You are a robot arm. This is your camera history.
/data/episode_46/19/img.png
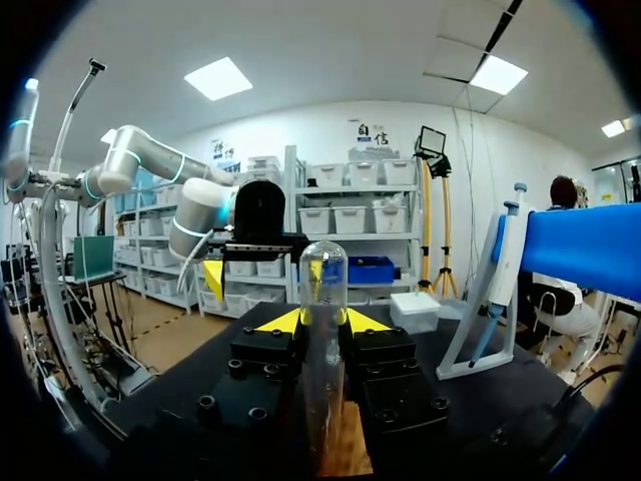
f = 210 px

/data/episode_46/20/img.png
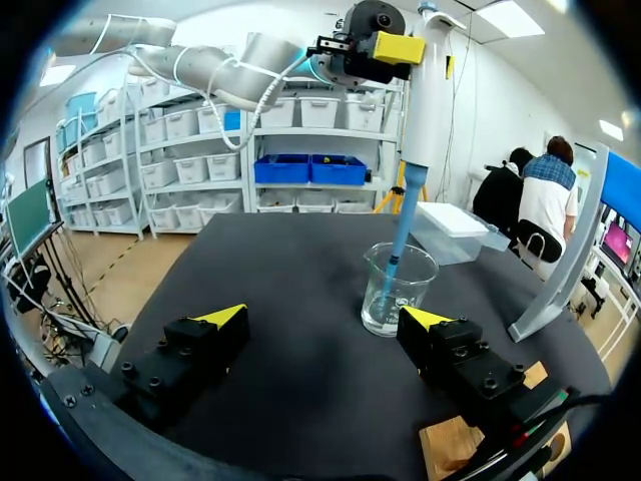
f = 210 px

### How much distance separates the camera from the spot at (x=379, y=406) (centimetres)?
13 centimetres

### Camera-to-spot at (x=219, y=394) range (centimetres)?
13 centimetres

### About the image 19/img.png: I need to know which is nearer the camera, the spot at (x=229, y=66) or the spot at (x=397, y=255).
The spot at (x=229, y=66)

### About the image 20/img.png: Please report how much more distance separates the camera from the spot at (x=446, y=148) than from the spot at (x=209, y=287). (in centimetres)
173 centimetres

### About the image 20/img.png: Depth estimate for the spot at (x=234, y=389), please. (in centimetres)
13 centimetres

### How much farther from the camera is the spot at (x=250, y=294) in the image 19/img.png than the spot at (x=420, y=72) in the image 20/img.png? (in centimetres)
197 centimetres

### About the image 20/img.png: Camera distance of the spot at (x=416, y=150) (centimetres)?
13 centimetres

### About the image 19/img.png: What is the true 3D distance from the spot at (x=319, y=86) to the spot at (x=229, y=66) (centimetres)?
105 centimetres

